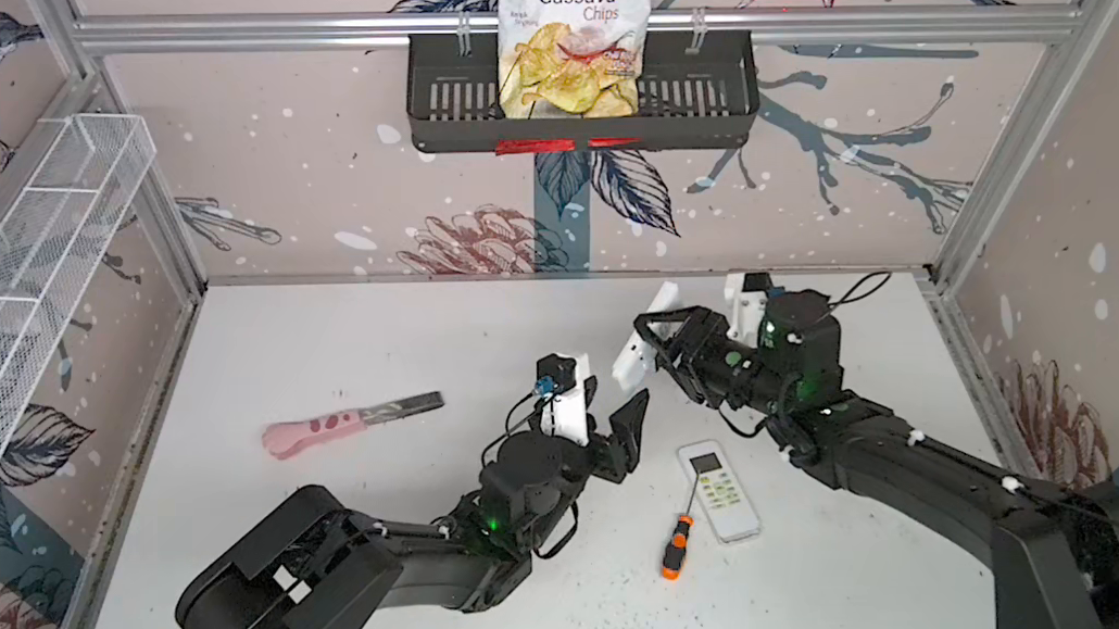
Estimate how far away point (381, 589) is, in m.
0.502
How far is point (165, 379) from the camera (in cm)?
117.8
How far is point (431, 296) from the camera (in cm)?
127.0
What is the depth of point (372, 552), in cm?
51.1
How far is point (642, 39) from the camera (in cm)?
89.0
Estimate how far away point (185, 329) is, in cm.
124.4
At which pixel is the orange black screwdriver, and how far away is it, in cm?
(673, 560), 91.5 cm
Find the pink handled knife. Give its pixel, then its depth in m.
(298, 435), 1.023 m
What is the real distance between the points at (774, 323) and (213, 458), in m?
0.738
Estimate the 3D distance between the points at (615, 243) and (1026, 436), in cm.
63.9
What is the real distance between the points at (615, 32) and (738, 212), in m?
0.419
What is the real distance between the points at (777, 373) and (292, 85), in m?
0.718
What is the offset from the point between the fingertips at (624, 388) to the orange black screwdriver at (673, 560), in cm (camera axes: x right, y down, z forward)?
6.3, 20.2, 5.7
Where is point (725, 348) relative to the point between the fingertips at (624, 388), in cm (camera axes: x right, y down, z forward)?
9.6, -4.4, -5.7
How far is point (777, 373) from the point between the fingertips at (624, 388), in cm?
18.0
